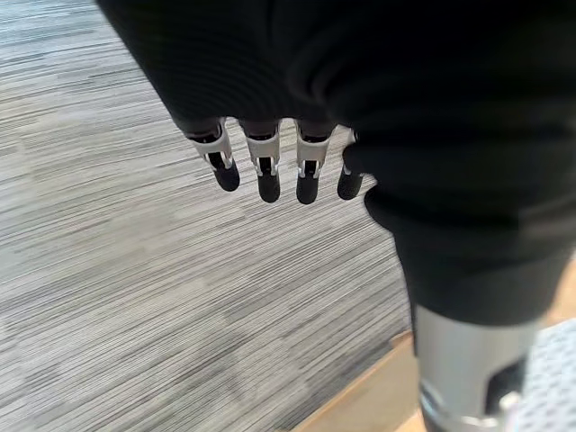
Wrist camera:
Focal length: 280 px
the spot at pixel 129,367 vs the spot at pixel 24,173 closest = The spot at pixel 129,367
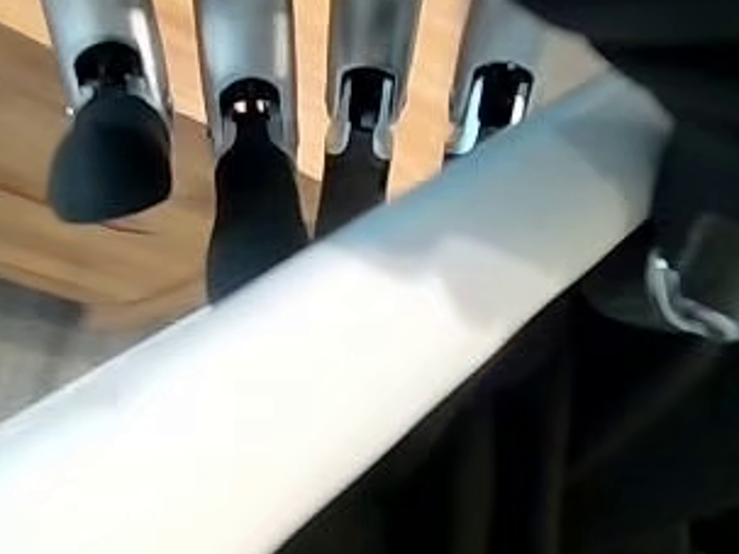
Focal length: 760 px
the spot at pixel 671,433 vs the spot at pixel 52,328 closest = The spot at pixel 671,433
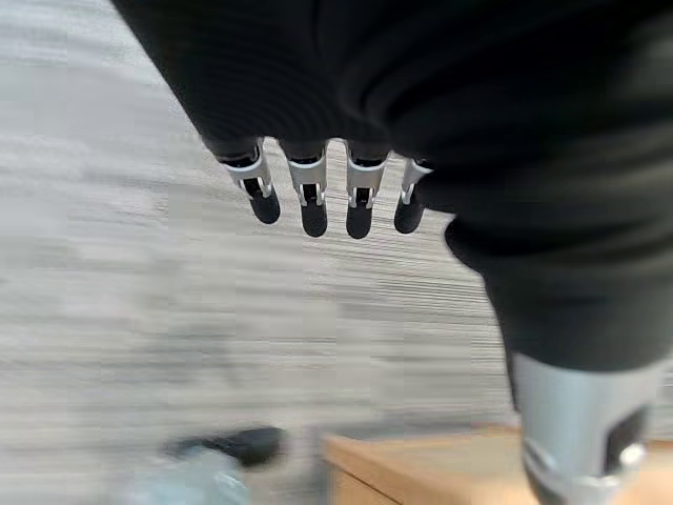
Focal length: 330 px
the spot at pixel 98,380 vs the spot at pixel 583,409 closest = The spot at pixel 583,409
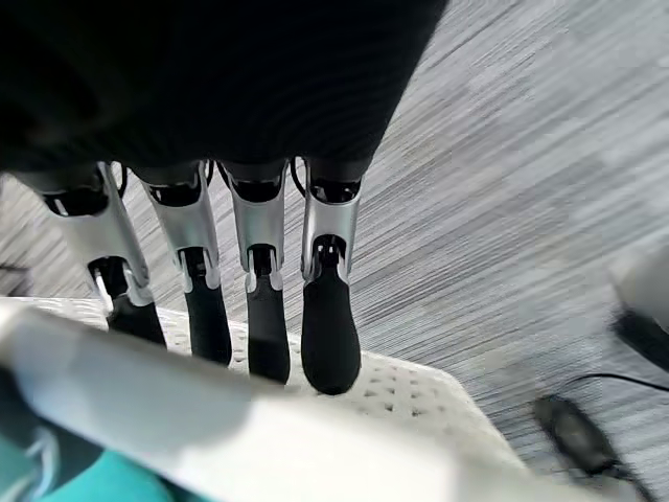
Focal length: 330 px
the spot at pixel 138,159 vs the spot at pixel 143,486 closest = The spot at pixel 138,159
